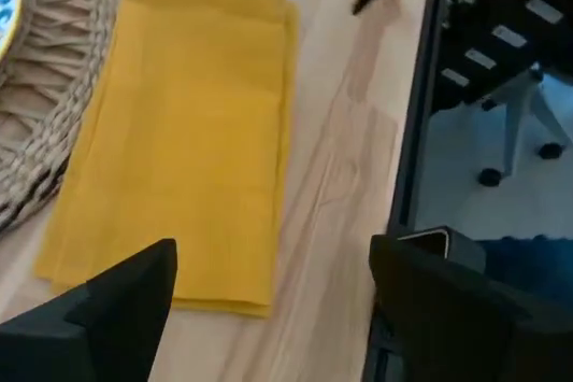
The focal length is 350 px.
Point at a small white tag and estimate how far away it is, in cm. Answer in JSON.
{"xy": [502, 31], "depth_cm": 45.7}
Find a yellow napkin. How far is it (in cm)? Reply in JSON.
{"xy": [174, 173], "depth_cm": 19.6}
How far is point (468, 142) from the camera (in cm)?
126.8
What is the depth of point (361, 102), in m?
0.264
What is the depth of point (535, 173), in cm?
131.8
